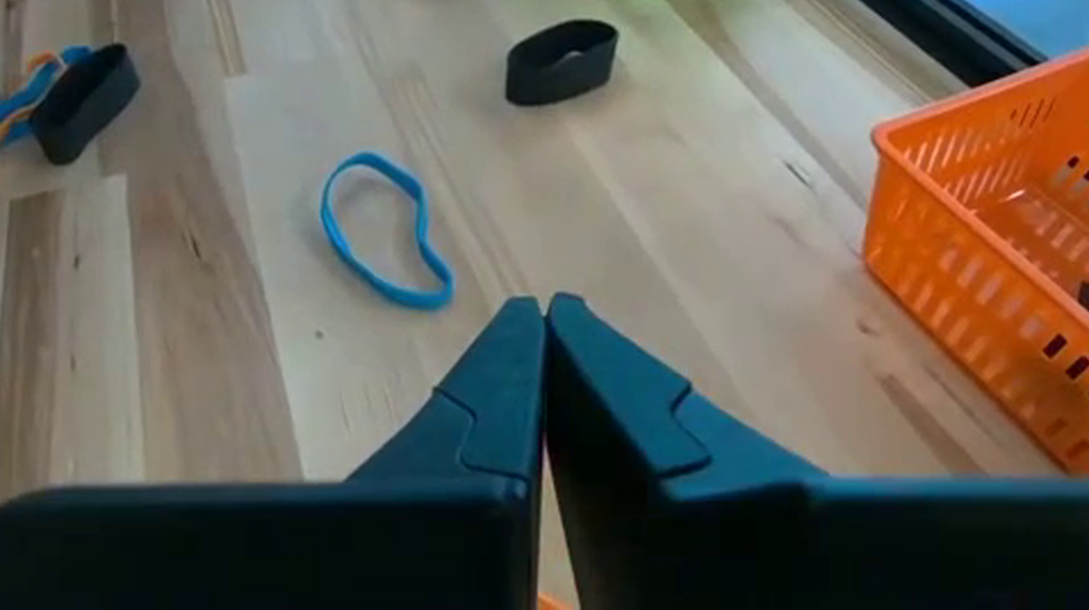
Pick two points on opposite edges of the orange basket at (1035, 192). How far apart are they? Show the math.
True size ≈ 11.8 cm
Edge pixels: (1028, 71), (1028, 429)
Apparent size = 429 − 71 = 358 px
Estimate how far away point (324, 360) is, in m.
0.241
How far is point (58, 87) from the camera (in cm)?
30.5
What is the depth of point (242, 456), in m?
0.219
